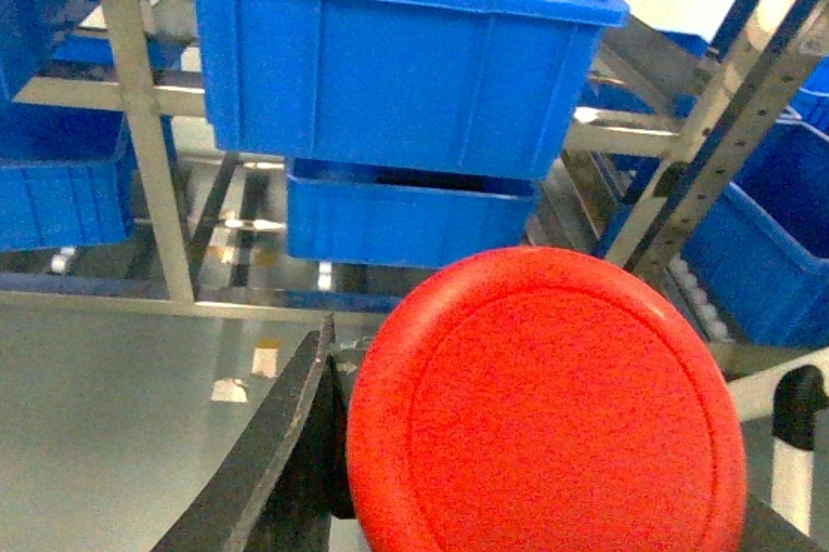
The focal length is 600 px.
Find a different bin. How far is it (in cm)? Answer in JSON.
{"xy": [378, 30], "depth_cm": 47.9}
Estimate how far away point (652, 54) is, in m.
0.852
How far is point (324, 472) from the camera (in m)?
0.079
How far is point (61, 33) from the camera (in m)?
0.705
